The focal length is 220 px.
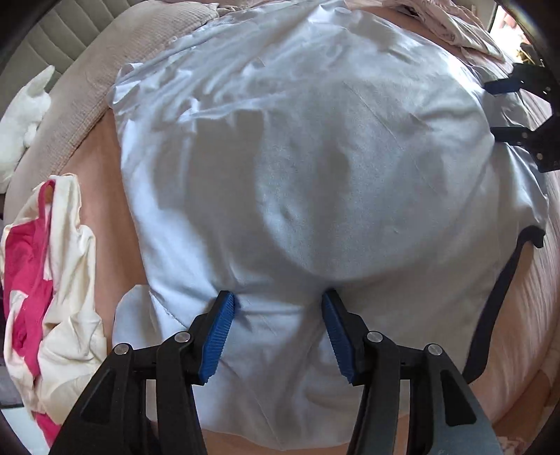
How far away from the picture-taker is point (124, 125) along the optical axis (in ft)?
0.557

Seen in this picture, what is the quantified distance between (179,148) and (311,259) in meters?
0.129

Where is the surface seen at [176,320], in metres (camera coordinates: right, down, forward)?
(-0.069, 0.056, 0.127)

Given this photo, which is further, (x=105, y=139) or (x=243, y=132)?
(x=105, y=139)

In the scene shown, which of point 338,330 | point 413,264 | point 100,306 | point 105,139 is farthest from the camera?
point 105,139

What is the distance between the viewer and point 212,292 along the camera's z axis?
12.7 cm

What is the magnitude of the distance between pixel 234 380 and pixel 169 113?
0.225m

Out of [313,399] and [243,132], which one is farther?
[243,132]

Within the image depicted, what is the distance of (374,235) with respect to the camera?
114 mm

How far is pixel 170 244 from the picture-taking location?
135mm

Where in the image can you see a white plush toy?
[21, 116]

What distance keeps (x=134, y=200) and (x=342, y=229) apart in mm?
158

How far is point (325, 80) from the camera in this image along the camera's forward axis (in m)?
0.133

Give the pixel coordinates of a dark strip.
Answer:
[500,298]

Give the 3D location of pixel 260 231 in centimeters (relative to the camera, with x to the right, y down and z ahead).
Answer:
(-1.0, -0.4, 12.5)

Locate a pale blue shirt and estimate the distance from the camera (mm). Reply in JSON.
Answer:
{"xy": [315, 168], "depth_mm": 125}

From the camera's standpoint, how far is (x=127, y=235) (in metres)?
0.147

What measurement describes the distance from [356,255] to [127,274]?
0.169m

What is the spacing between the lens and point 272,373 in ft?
0.369

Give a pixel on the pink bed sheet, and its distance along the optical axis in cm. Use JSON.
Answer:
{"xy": [101, 196], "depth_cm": 16.4}

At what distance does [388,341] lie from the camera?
0.225ft
